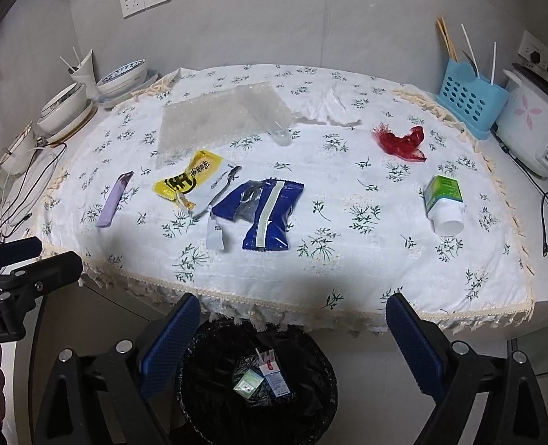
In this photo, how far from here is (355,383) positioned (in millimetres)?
795

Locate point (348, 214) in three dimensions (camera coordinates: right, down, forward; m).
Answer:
(0.083, -0.010, 0.260)

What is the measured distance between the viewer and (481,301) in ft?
0.598

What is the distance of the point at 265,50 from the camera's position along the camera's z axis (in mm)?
494

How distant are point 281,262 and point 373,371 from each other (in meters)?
0.923

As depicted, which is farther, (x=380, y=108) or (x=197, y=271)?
(x=380, y=108)

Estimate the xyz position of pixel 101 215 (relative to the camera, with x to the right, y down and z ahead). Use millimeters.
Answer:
(-243, -13, 275)

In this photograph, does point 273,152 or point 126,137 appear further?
point 126,137

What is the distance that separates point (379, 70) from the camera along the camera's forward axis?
0.475 m

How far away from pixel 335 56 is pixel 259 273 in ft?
1.789

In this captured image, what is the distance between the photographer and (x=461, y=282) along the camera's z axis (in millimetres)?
200

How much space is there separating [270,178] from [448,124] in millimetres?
395

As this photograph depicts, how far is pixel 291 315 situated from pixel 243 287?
55mm

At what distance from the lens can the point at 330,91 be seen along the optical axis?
0.378 metres

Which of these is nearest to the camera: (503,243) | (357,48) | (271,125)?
(503,243)

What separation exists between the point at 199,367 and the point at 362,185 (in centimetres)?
42.4

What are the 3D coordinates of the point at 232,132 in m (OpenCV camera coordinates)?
(-0.067, -0.141, 0.356)

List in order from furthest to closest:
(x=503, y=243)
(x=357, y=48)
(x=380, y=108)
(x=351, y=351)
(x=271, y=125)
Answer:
(x=351, y=351), (x=357, y=48), (x=380, y=108), (x=271, y=125), (x=503, y=243)

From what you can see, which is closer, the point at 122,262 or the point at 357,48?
the point at 122,262

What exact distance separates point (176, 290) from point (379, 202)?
0.821 feet

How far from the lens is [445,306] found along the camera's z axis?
0.625 feet

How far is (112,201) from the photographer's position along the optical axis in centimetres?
28.8

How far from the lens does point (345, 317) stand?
0.207 meters
